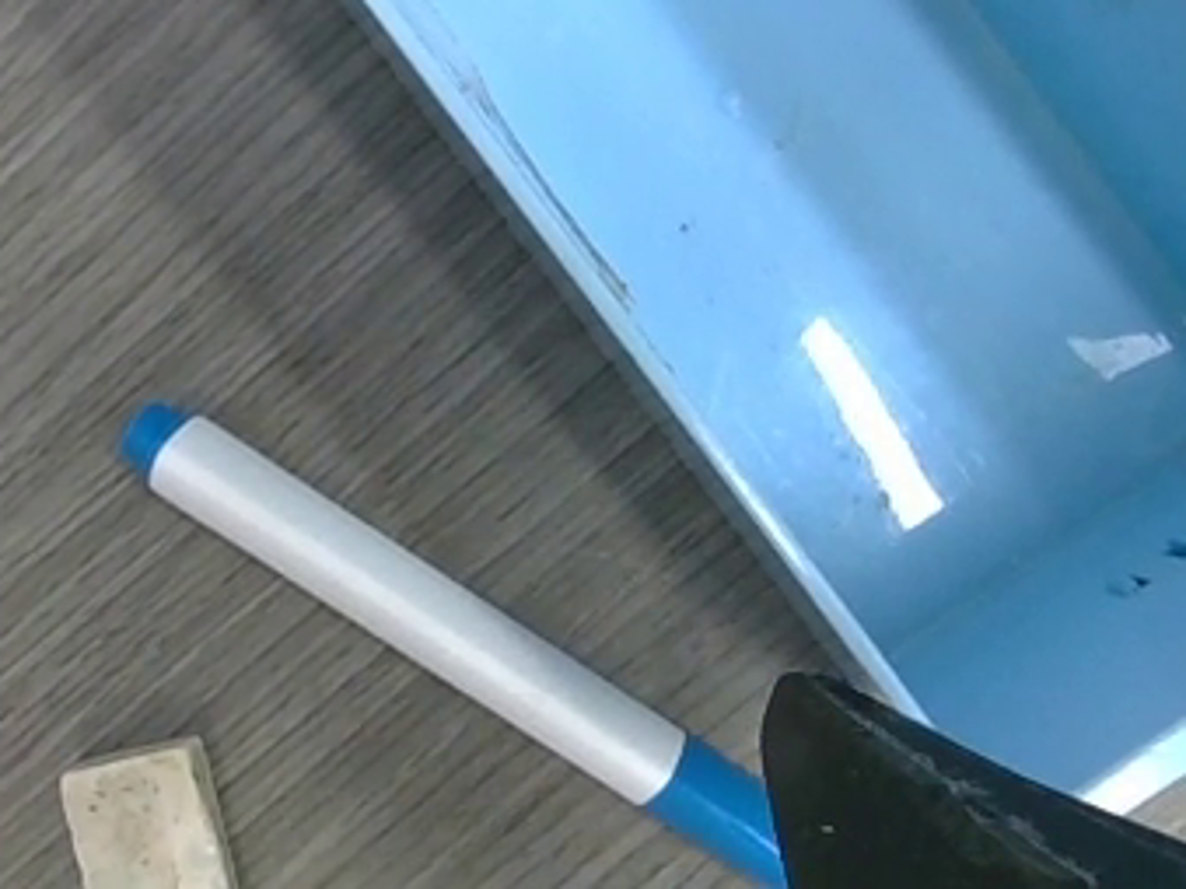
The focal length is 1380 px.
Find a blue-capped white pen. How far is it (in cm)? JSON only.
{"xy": [180, 453], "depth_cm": 19.8}
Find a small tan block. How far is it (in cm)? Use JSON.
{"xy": [141, 806], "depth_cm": 19.8}
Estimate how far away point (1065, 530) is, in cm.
19.4
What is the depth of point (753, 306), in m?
0.197
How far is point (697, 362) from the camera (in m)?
0.198
